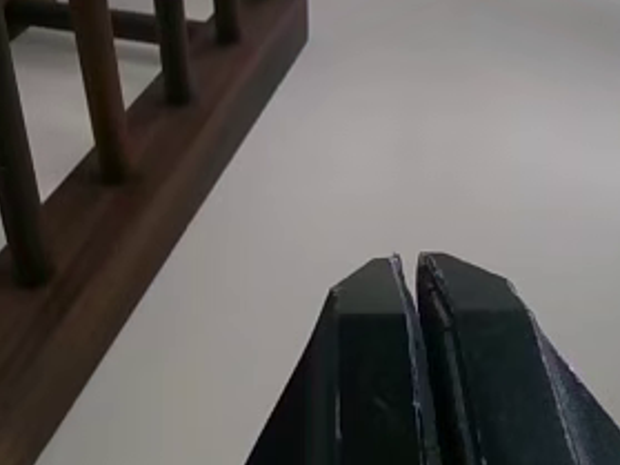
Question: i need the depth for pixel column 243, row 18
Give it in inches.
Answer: 9

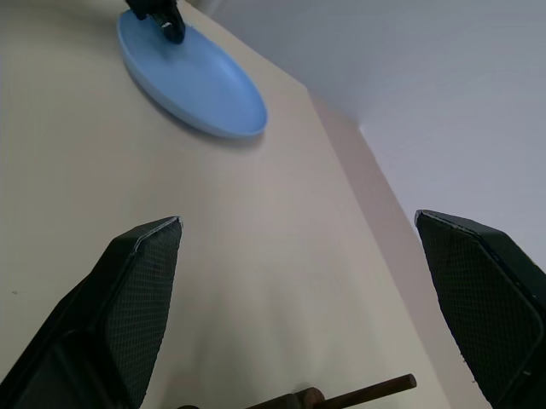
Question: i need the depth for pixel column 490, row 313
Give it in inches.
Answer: 3

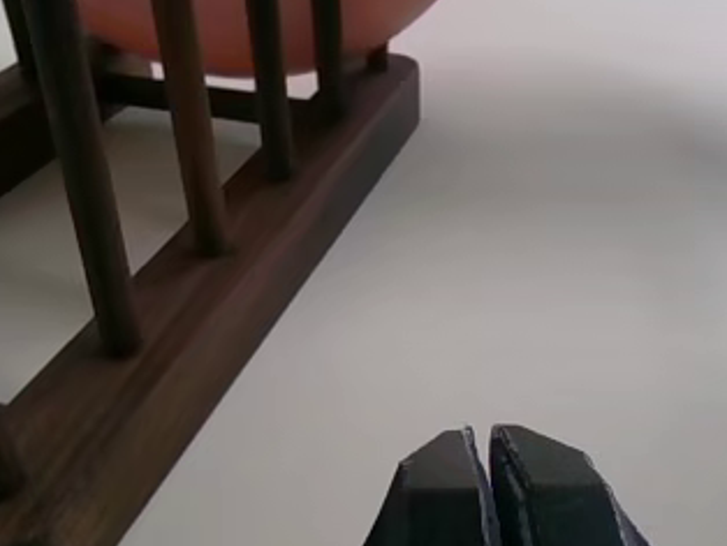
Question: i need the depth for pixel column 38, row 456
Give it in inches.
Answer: 5

